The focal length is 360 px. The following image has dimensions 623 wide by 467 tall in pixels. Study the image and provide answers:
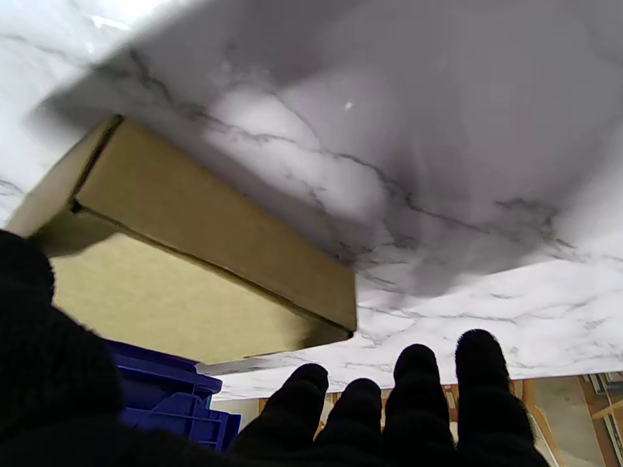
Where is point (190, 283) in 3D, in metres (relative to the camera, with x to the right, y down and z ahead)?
(-0.037, 0.015, 0.110)

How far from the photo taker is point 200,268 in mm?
101

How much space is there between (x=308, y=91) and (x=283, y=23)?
1.6cm

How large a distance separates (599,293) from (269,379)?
1.031 feet

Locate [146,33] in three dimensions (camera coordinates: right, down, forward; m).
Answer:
(-0.035, -0.043, 0.081)

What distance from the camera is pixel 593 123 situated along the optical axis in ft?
0.29

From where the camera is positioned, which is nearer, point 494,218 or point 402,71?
point 402,71

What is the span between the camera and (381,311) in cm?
20.6

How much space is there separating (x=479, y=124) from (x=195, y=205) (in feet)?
0.27

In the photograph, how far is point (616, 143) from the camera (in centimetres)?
9.5

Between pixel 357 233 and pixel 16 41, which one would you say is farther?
pixel 357 233

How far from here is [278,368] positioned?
34.0 centimetres

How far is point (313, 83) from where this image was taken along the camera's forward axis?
3.46 inches

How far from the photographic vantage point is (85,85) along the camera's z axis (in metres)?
0.09

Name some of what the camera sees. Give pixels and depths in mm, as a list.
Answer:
- package [188, 259]: 98 mm

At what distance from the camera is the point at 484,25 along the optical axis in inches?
2.88

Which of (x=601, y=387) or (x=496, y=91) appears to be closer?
(x=496, y=91)

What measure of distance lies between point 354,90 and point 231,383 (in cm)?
39.8
